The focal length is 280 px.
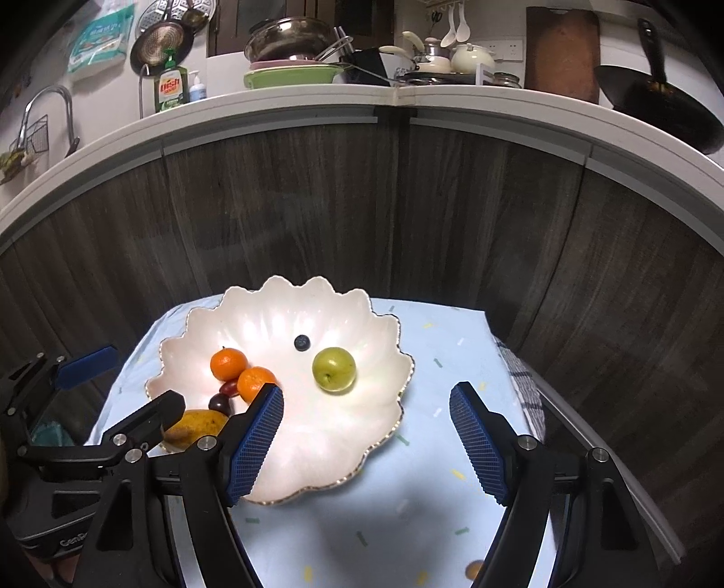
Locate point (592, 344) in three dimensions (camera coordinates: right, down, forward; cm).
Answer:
(29.4, 4.3, 27.1)

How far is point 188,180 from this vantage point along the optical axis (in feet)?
1.17

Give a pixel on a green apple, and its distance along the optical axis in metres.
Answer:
[335, 369], 0.280 metres

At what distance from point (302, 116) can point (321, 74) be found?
34.2 centimetres

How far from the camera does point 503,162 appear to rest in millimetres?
311

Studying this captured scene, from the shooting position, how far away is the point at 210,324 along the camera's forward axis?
327 millimetres

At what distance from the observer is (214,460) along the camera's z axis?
6.6 centimetres

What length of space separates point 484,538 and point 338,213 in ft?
1.87

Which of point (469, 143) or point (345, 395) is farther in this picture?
point (469, 143)

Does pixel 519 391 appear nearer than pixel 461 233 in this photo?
Yes

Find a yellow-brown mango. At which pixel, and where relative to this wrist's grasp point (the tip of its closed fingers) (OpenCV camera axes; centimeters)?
(195, 428), offset (-15.5, 6.9, 7.3)

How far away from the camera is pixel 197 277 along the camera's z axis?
0.47m

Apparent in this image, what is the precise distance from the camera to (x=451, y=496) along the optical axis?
0.695 feet

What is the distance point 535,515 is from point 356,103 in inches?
21.65

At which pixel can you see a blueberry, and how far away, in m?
[302,342], 0.347 m

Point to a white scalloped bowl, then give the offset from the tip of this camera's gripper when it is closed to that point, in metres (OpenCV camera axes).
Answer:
(380,385), offset (0.015, 0.041, 0.159)

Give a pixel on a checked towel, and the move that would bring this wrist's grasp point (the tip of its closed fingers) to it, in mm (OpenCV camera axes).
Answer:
(527, 388), offset (205, 62, 174)

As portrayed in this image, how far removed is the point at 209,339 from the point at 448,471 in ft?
1.06

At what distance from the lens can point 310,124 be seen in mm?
402

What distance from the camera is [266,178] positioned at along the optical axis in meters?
0.43

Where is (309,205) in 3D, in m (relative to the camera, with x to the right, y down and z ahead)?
(-0.107, -0.203, 0.500)

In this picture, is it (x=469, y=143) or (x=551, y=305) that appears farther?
(x=469, y=143)

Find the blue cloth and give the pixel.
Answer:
[452, 343]
